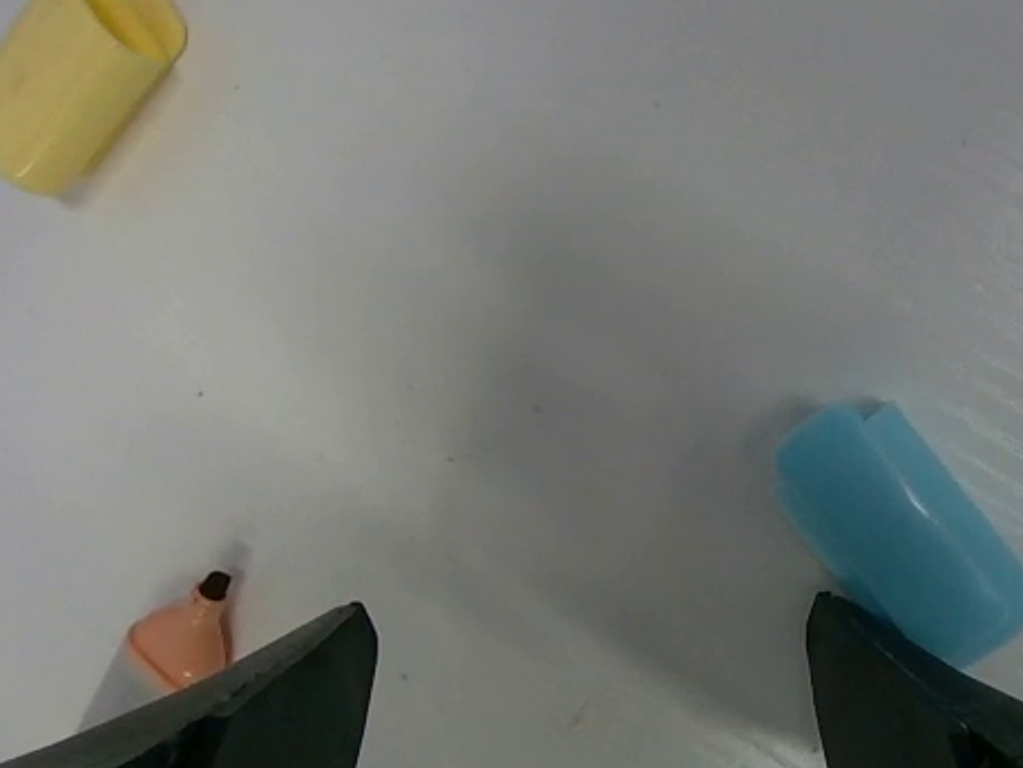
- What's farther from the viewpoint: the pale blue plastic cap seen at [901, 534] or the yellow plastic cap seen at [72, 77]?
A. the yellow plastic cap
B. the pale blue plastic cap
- A.
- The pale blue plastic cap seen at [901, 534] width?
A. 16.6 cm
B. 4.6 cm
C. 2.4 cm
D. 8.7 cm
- C.
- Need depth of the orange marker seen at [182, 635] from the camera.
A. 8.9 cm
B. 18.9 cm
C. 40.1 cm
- B.
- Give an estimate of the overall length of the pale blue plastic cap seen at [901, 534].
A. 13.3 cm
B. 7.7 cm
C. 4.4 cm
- C.
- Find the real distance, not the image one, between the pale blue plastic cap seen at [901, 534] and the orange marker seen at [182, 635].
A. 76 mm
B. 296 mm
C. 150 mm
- C.
